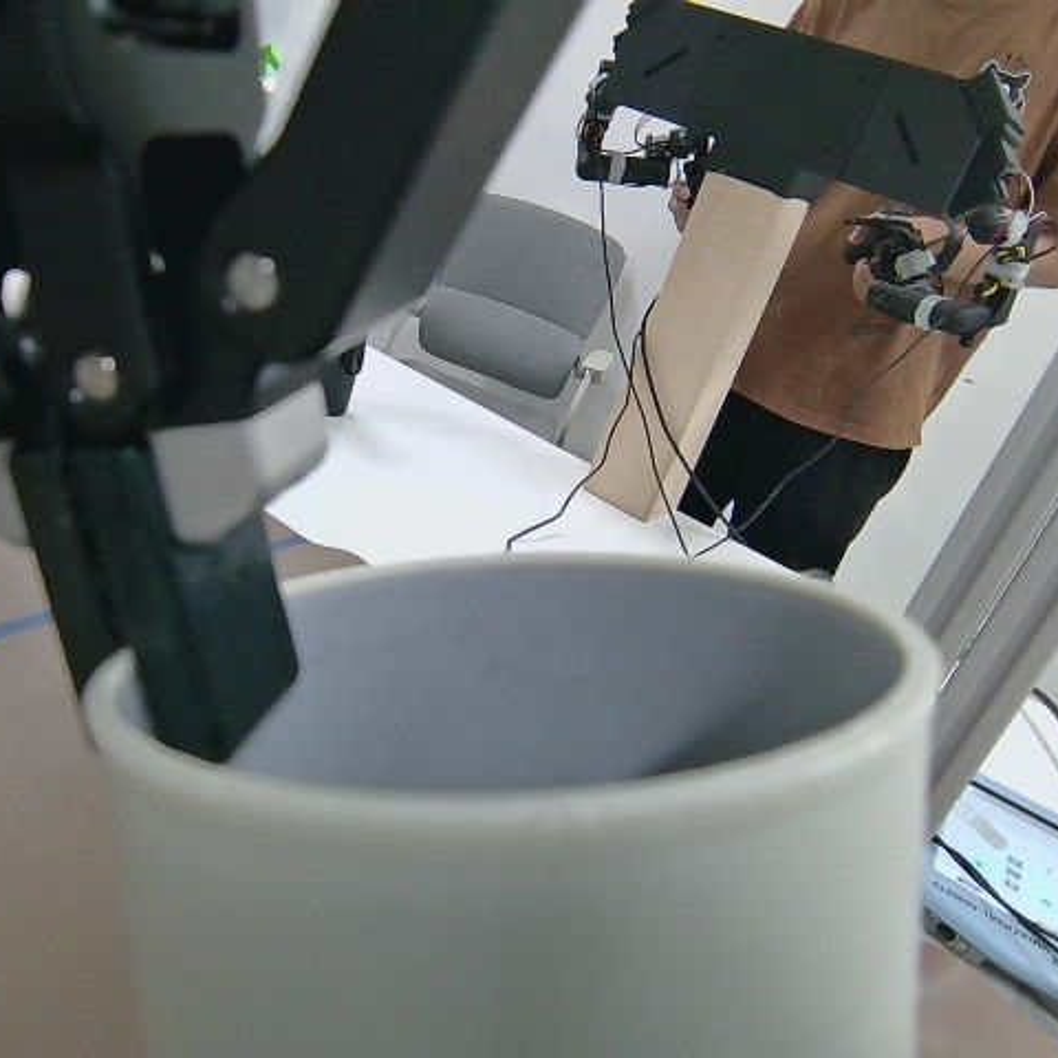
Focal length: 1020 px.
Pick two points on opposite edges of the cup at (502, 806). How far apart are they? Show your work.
True size: about 8.9 cm
Edge pixels: (113, 806), (922, 806)
Apparent size = 922 - 113 = 809 px
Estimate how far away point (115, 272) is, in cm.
10.7
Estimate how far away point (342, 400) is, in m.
1.235
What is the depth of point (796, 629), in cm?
15.7
